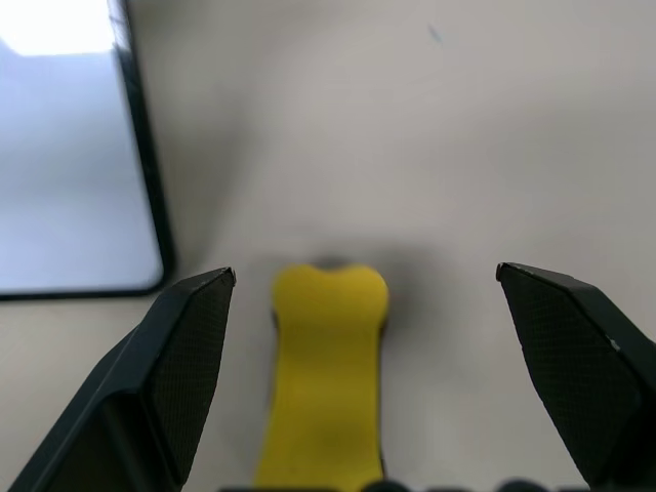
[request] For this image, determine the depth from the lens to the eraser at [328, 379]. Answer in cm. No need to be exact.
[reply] 11 cm
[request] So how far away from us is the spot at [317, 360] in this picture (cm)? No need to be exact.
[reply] 11 cm
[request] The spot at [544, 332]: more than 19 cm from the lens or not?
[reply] Nope
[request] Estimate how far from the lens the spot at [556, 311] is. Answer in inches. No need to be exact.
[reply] 3 in
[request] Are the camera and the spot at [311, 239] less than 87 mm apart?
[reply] Nope
